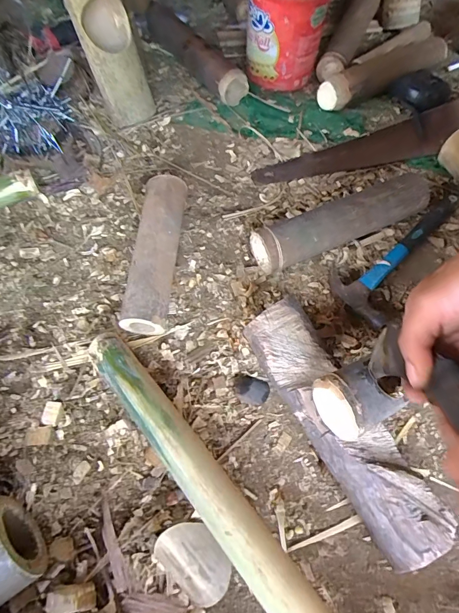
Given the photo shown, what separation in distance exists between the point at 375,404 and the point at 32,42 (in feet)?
2.696

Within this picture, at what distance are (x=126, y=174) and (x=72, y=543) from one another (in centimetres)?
49.0

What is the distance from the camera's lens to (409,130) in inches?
24.68

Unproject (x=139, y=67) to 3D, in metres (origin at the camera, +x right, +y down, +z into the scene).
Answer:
(-0.137, -0.361, 0.566)

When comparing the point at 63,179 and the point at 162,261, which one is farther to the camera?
the point at 63,179

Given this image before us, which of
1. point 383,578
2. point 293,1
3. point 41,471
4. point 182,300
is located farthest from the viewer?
point 293,1

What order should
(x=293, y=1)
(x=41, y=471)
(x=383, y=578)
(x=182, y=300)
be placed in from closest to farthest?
1. (x=383, y=578)
2. (x=41, y=471)
3. (x=182, y=300)
4. (x=293, y=1)

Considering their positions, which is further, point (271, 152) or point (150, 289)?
point (271, 152)

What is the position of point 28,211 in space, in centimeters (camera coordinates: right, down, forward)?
(-29.6, -14.0, 54.9)

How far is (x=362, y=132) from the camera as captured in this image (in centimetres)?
62.8

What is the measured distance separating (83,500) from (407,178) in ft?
1.870

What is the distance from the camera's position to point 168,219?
1.583 ft

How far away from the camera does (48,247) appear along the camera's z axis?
1.733 ft

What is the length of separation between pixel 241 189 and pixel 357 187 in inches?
7.30

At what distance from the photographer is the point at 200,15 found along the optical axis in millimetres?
784

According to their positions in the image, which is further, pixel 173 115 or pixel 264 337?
pixel 173 115

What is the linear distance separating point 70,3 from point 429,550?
72.7 centimetres

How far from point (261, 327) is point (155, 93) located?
0.498 meters

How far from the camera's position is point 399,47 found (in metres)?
0.716

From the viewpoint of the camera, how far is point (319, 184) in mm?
588

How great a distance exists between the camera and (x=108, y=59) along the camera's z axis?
53.7cm

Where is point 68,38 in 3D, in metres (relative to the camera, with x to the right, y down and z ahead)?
(-0.305, -0.506, 0.706)

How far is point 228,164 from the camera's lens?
0.611 metres
